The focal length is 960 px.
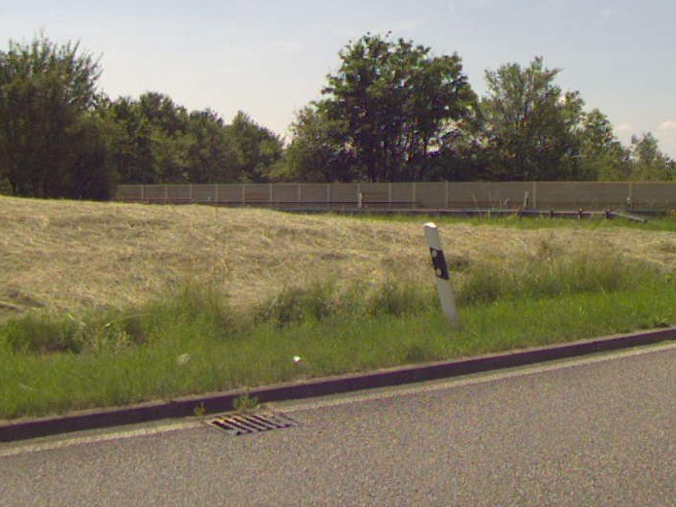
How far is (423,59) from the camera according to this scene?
57630mm

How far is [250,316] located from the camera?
9.42 metres

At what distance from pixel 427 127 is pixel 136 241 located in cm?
4718

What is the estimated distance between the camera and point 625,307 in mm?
9484

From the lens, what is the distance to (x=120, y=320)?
9242mm

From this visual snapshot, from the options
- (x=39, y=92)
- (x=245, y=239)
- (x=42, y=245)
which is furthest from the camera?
(x=39, y=92)

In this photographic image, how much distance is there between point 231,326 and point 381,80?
48365mm

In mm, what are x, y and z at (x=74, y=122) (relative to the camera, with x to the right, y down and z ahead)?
(-12123, -5742, 43032)

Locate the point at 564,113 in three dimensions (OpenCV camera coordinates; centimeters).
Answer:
(1482, -890, 6321)

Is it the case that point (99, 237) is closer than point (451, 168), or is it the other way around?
point (99, 237)

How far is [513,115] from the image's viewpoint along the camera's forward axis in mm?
62030

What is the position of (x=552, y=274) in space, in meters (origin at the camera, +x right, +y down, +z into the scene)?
(2.55, 0.22, 11.68)

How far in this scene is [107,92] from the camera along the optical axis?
231 ft

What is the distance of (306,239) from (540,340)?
6185 millimetres

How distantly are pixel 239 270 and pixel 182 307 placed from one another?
8.15 feet

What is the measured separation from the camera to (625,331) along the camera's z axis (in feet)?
28.8

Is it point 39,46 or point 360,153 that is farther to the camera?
point 360,153

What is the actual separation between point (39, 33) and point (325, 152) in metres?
23.5

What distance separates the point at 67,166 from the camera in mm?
39642

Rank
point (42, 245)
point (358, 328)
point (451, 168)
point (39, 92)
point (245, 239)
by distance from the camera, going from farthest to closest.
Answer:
point (451, 168) → point (39, 92) → point (245, 239) → point (42, 245) → point (358, 328)

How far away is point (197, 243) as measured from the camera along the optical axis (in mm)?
12350

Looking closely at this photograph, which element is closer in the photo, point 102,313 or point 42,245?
point 102,313

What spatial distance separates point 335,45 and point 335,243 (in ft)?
148
